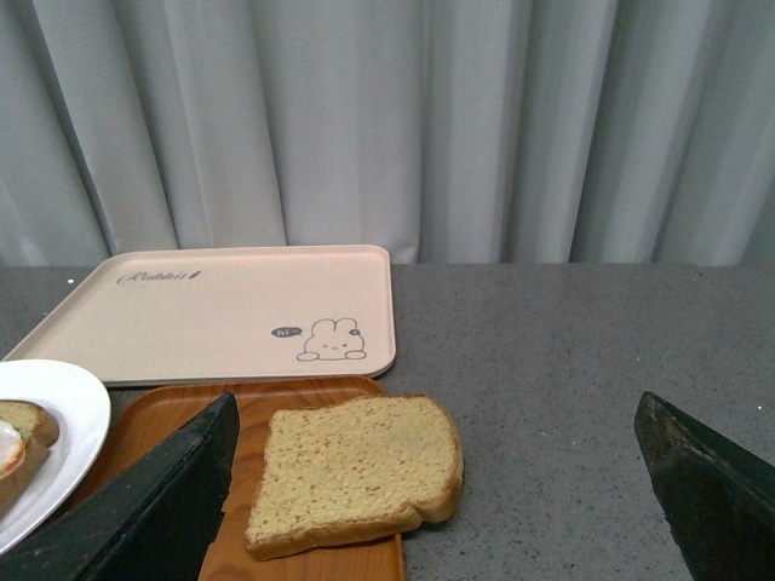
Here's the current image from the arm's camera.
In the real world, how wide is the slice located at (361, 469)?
14.1 centimetres.
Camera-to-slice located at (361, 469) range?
32.8 centimetres.
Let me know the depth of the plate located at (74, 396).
39.1 centimetres.
